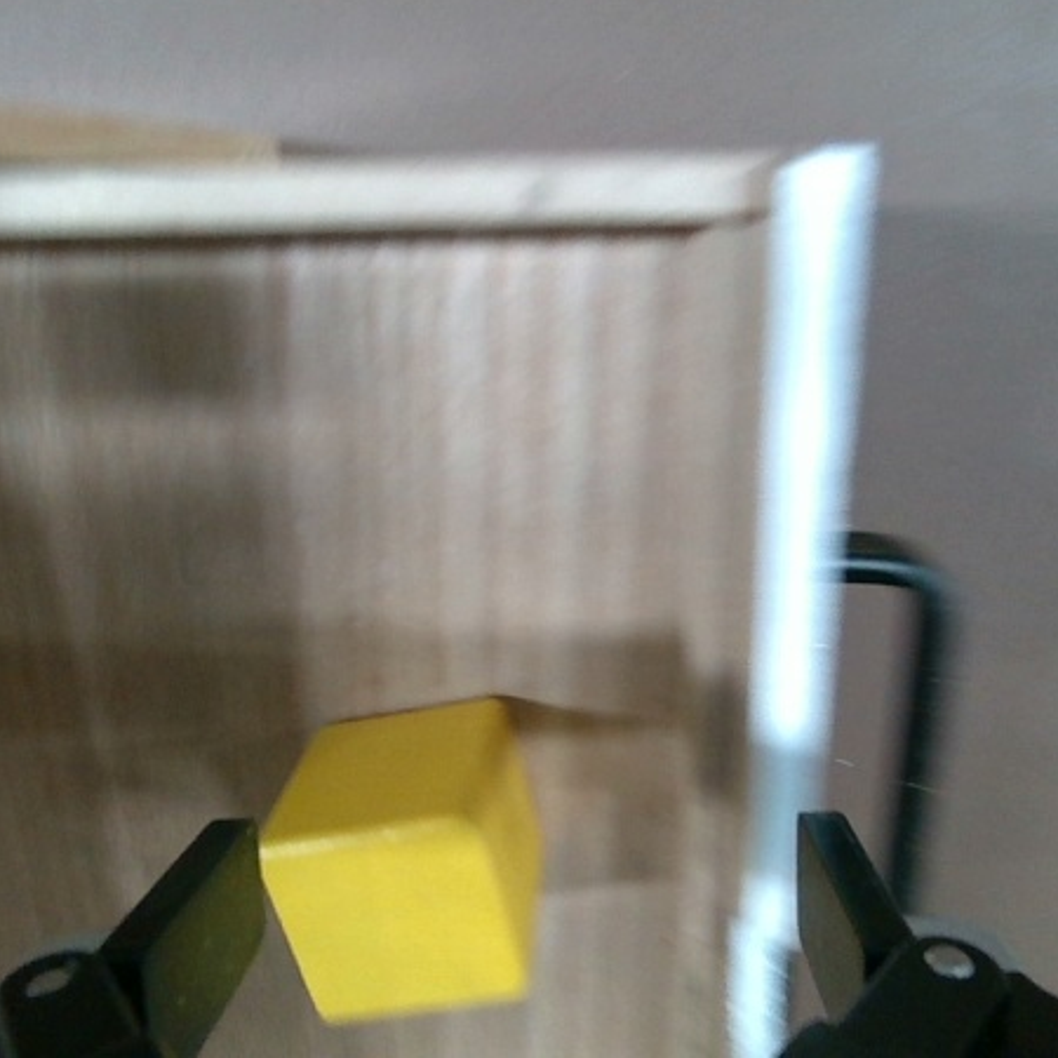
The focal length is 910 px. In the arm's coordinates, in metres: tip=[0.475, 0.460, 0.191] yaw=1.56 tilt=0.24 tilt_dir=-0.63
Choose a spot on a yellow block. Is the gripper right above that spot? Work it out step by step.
Yellow block: at (403, 840)
Going straight down, the gripper lands at: (584, 641)
Gap right in the picture ≈ -0.027 m
Gap up in the picture ≈ -0.009 m
Picture right, in the arm's axes = (cos(yaw), sin(yaw)) = (cos(1.56), sin(1.56)) = (0.011, 1.000)
Picture up, in the arm's axes = (-sin(yaw), cos(yaw)) = (-1.000, 0.011)
Move = gap right × picture right + gap up × picture up = -0.027 × (0.011, 1.000) + (-0.009) × (-1.000, 0.011) = (0.009, -0.027) m
New position = tip + move = (0.475, 0.460) + (0.009, -0.027) = (0.484, 0.433) m
Distance to move = √(0.009² + (-0.027)²) = 0.028 m
Lined up (within 0.02 m)? 0.028 ≥ 0.02, so no
